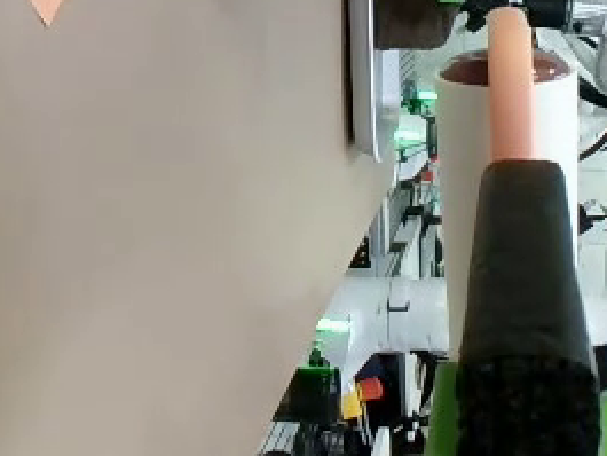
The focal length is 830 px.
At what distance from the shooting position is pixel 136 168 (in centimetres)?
40.4

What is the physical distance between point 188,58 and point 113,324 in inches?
6.33

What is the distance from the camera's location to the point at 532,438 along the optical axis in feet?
0.353

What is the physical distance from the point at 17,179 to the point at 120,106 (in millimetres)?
93

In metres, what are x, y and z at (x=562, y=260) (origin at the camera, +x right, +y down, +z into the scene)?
(0.043, 0.006, 0.133)

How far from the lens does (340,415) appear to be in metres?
1.246

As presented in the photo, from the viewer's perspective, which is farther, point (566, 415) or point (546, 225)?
point (546, 225)

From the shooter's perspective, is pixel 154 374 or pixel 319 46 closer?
pixel 154 374

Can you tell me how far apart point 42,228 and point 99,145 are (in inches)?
2.31

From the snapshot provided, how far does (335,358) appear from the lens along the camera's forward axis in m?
1.238

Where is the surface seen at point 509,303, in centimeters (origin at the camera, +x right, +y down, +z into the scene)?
(3.1, 1.2, 12.4)

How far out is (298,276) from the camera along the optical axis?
2.397ft

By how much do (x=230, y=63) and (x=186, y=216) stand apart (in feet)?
0.383

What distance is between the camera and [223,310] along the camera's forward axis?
53.6 cm

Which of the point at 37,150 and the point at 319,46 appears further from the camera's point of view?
the point at 319,46

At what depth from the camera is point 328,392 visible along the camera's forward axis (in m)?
1.157

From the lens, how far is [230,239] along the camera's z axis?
54.9 cm

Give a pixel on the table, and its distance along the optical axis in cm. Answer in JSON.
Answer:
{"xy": [5, 264], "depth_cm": 29.4}
